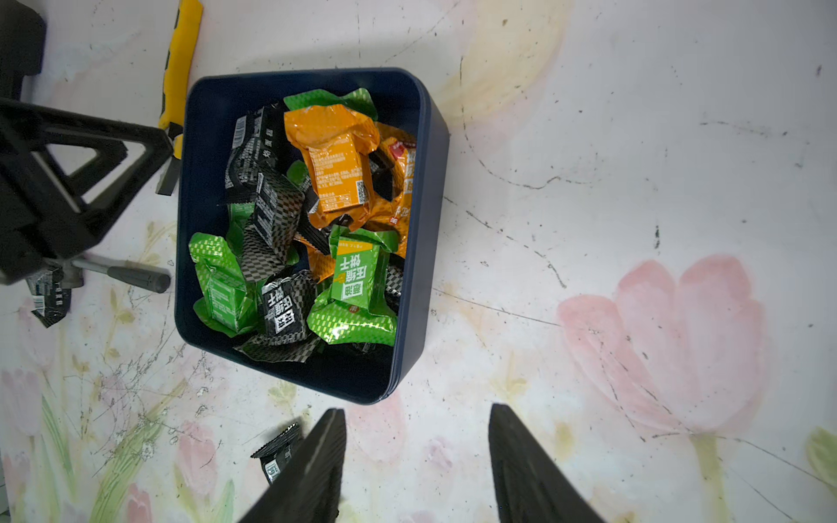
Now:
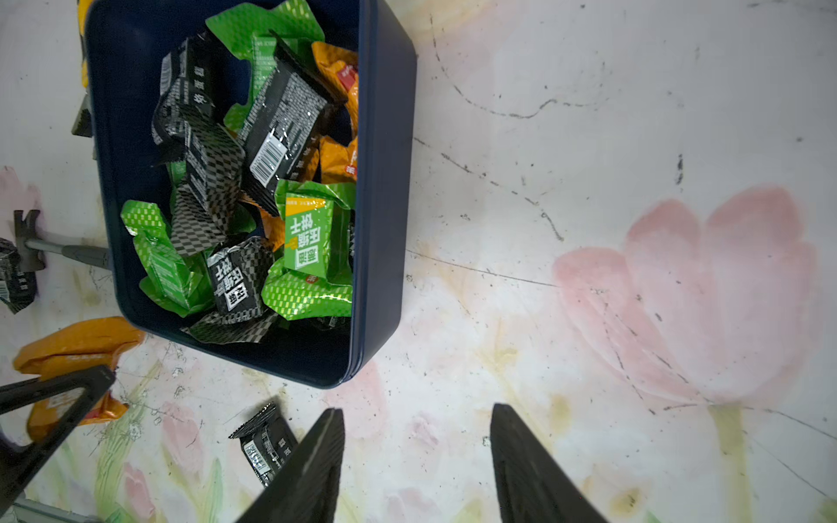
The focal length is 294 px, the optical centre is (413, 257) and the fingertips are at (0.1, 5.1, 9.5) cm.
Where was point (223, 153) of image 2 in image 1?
[289, 196]
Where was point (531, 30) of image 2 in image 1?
[541, 124]
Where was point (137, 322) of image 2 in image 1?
[187, 339]
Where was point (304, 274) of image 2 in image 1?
[348, 305]
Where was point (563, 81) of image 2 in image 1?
[565, 163]
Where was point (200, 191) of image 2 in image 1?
[264, 228]
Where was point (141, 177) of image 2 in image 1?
[207, 213]
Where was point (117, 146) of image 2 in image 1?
[194, 187]
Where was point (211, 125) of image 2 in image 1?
[278, 175]
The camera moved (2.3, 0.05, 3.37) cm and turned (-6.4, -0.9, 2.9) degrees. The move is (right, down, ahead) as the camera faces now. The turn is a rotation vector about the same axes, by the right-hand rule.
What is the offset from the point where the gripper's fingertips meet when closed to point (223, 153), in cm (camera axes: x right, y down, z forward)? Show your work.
In image 1: (289, 196)
Lens distortion: small
Corrected for the turn = (289, 196) rotated by (6.4, 0.9, -2.9) degrees = (287, 168)
Shift in x = 287 - 223 = 64 px
Pixels from centre = 287 - 413 = -126 px
Depth = (focal length * move right - pixels from centre * move ahead) / shift = (294 * 2.3 - (-126) * 3.37) / 64 = (676.2 - (-424.62)) / 64 = 1100.82 / 64 = 17.2 cm
Right of the camera ~ -11.2 cm
Down from the camera ~ -5.7 cm
From the fingertips = (right, down, depth) - fingertips = (-11.2, -5.7, 17.2) - (0.1, 5.1, 9.5) = (-11.3, -10.8, 7.7) cm
Would closing now pinch that exact spot? no
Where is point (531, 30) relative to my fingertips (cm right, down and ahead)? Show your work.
In image 1: (541, 124)
Lens distortion: small
Corrected for the turn = (541, 124) rotated by (6.4, 0.9, -2.9) degrees = (546, 74)
Shift in y = 74 - 30 = 44 px
Pixels from centre = 74 - 257 = -183 px
Depth = (focal length * move down - pixels from centre * move ahead) / shift = (294 * 0.05 - (-183) * 3.37) / 44 = (14.7 - (-616.71)) / 44 = 631.41 / 44 = 14.4 cm
Right of the camera ~ 5.8 cm
Down from the camera ~ -10.4 cm
From the fingertips = (right, down, depth) - fingertips = (5.8, -10.4, 14.4) - (0.1, 5.1, 9.5) = (5.7, -15.5, 4.9) cm
Would closing now pinch that exact spot? no
